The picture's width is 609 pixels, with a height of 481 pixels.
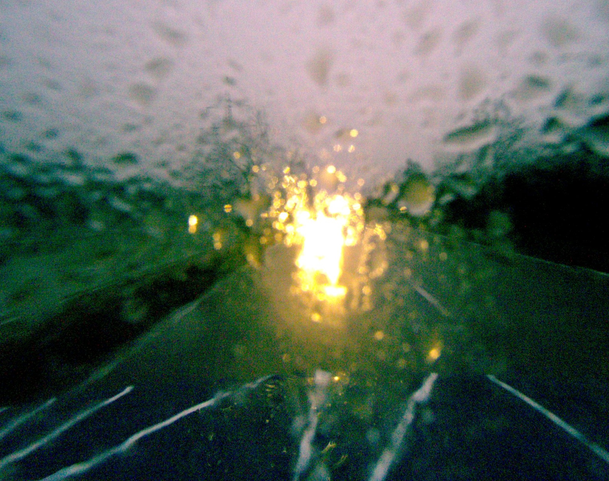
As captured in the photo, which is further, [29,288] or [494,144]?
[494,144]

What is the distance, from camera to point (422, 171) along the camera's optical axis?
62.8 m

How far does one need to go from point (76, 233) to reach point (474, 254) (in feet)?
291

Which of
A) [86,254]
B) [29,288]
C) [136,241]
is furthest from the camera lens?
[136,241]

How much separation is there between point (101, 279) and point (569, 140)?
28.1m

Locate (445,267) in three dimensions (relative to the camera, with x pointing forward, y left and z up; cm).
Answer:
(842, -372, -69)

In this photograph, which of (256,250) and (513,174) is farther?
(513,174)

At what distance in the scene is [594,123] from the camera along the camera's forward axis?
39.8ft

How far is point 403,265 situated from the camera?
29.5 feet

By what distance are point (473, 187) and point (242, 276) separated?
89.8 ft

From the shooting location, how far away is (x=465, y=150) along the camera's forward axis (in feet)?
98.3

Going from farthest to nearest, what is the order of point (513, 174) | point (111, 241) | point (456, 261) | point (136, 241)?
point (111, 241) > point (136, 241) > point (513, 174) > point (456, 261)

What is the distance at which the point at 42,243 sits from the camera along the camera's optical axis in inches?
2265

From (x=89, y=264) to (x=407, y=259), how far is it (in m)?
30.7

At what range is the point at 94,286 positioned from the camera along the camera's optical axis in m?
21.1

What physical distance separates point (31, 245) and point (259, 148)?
4912 cm

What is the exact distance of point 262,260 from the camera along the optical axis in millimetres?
10707

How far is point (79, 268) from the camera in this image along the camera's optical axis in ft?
92.2

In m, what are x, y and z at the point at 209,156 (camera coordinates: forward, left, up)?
(24.26, 6.98, 6.33)

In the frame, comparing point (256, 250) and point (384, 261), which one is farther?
point (256, 250)

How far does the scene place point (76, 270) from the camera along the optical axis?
2728 centimetres

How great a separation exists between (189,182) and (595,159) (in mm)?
24510

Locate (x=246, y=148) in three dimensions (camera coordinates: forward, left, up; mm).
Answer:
(25707, 4548, 7383)
